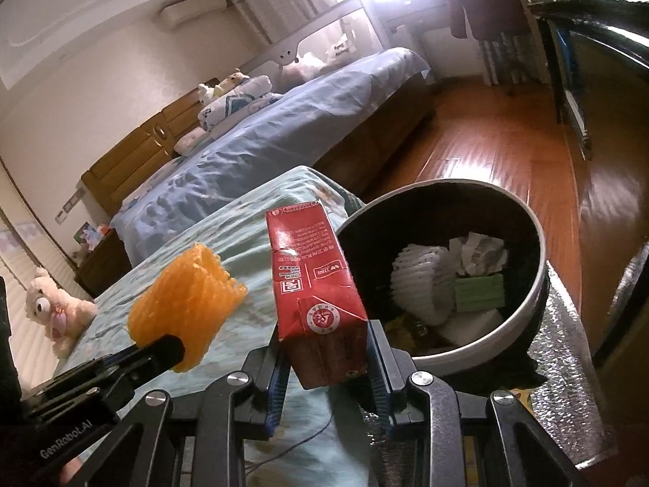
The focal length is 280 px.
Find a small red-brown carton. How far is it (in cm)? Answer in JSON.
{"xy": [321, 314], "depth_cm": 9.4}
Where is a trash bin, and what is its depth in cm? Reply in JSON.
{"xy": [432, 211], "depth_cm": 28.5}
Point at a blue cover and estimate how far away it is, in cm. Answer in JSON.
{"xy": [296, 130], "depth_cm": 83.0}
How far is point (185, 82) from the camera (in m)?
2.279
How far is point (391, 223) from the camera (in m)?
0.298
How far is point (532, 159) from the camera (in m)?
0.886
